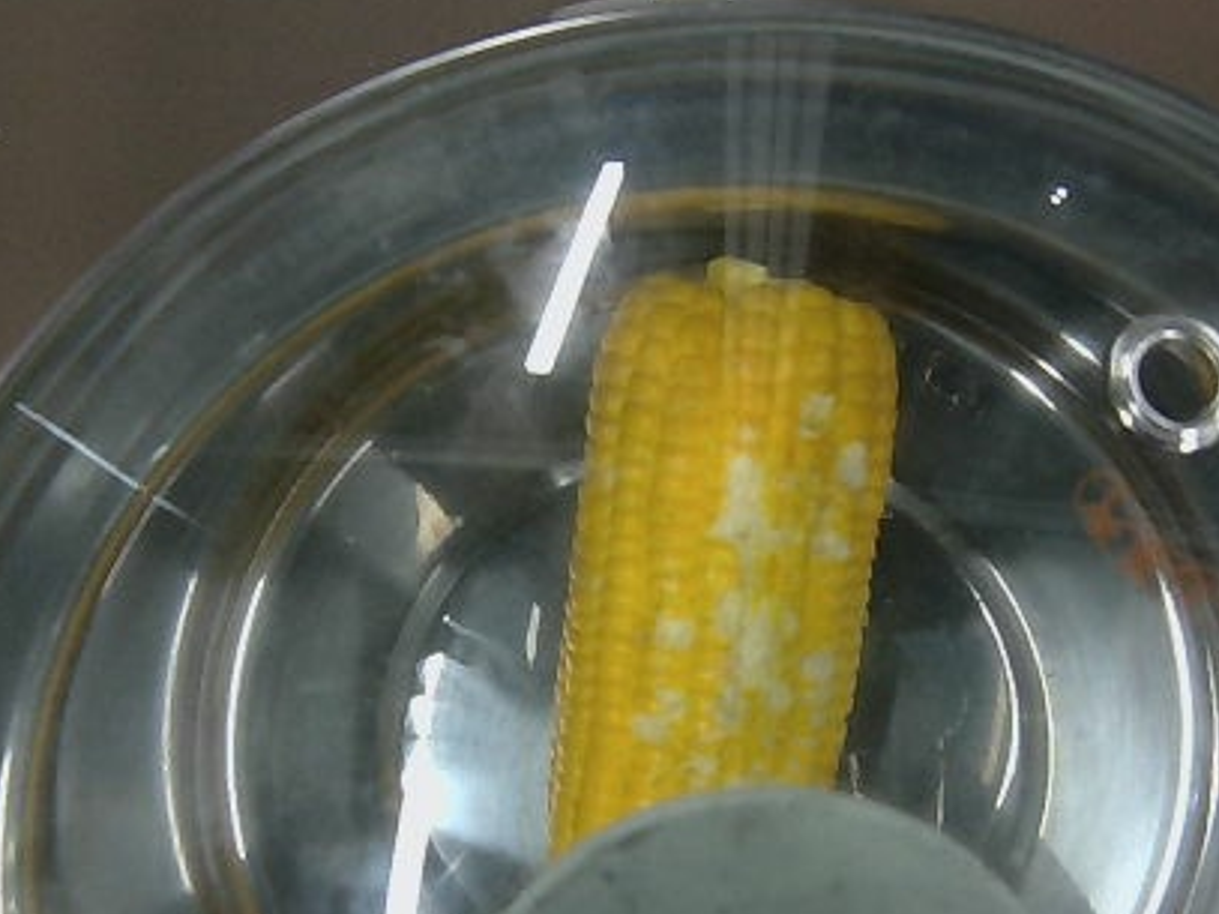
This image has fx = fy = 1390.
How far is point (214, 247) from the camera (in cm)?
17.7
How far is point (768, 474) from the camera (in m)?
0.217
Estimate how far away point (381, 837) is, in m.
0.278
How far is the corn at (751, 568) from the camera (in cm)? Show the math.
Physical size ≈ 4.9 cm
Opposite edges: (576, 548), (867, 582)
Apparent size = √((867 − 576)² + (582 − 548)²) = 293 px
Depth = focal length × physical size / apparent size = 1390 × 4.9 / 293 = 23.2 cm
